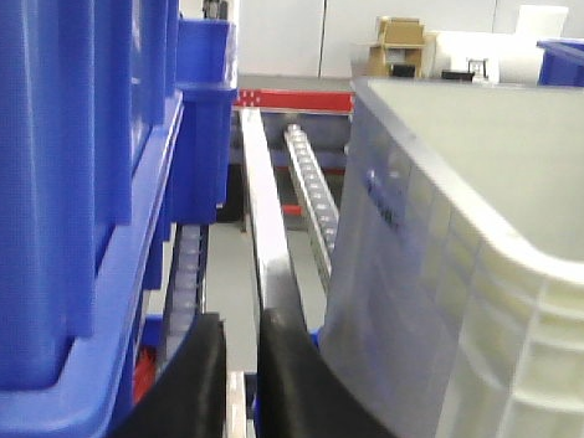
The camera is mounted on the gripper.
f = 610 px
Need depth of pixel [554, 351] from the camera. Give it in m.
The depth is 0.217 meters.
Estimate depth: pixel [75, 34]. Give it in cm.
20.6 centimeters from the camera.
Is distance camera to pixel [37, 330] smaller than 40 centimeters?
yes
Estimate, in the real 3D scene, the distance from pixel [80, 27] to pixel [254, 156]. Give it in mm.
About 712 millimeters, straight-line.
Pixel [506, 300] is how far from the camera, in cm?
It's about 21.7 centimeters away.
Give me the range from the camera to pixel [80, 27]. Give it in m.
Estimated at 0.204 meters.
